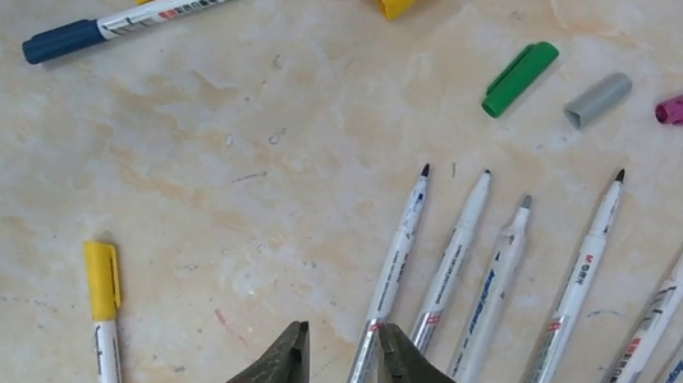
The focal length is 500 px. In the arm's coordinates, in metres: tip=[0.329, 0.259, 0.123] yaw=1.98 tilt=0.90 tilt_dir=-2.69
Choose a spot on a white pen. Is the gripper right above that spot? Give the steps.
White pen: pixel (407, 225)
Spot straight below the gripper: (359, 306)
Gap right in the image ≈ 0.024 m
Gap up in the image ≈ 0.041 m
Image right, in the arm's axes = (cos(yaw), sin(yaw)) = (cos(1.98), sin(1.98)) = (-0.398, 0.917)
Image up, in the arm's axes = (-sin(yaw), cos(yaw)) = (-0.917, -0.398)
Move = gap right · image right + gap up · image up = 0.024 · (-0.398, 0.917) + 0.041 · (-0.917, -0.398) = (-0.047, 0.006) m
Target = tip + move = (0.329, 0.259) + (-0.047, 0.006) = (0.282, 0.265) m
Length of the move = √((-0.047)² + 0.006²) = 0.047 m
Lined up (within 0.02 m)? 0.047 ≥ 0.02, so no
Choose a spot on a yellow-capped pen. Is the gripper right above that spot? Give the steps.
Yellow-capped pen: pixel (100, 255)
Spot straight below the gripper: (359, 306)
Gap right in the image ≈ -0.132 m
Gap up in the image ≈ 0.026 m
Image right, in the arm's axes = (cos(yaw), sin(yaw)) = (cos(1.98), sin(1.98)) = (-0.398, 0.917)
Image up, in the arm's axes = (-sin(yaw), cos(yaw)) = (-0.917, -0.398)
Move = gap right · image right + gap up · image up = -0.132 · (-0.398, 0.917) + 0.026 · (-0.917, -0.398) = (0.029, -0.131) m
Target = tip + move = (0.329, 0.259) + (0.029, -0.131) = (0.358, 0.128) m
Length of the move = √(0.029² + (-0.131)²) = 0.134 m
Lined up (within 0.02 m)? 0.134 ≥ 0.02, so no
